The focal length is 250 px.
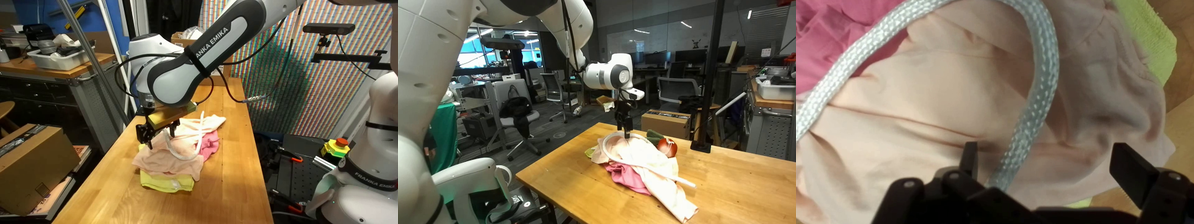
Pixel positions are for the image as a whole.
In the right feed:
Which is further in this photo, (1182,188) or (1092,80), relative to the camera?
(1092,80)

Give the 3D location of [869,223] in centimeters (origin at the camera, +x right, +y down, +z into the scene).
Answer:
(-8.9, 7.9, 18.0)

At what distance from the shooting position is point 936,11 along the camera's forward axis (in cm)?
17.2

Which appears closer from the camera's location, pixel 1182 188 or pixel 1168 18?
pixel 1182 188

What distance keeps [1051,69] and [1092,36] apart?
34 millimetres

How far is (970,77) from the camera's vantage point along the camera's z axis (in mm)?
167

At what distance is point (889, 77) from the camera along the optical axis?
0.571ft

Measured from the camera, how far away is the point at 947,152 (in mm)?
174

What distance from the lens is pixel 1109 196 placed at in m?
0.261

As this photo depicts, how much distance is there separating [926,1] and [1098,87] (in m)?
0.125

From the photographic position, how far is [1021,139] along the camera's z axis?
149mm

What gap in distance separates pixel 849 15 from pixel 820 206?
0.154m

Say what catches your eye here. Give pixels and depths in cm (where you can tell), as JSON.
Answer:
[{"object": "crumpled peach shirt", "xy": [969, 94], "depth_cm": 16.8}, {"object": "white rope", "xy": [1043, 52]}]

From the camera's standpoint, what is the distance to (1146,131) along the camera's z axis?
7.14 inches

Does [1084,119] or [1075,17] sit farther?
[1084,119]

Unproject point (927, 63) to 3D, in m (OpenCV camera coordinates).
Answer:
(-0.044, -0.032, 0.168)

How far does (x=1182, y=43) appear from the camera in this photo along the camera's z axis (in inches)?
8.56

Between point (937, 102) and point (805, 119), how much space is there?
0.348ft
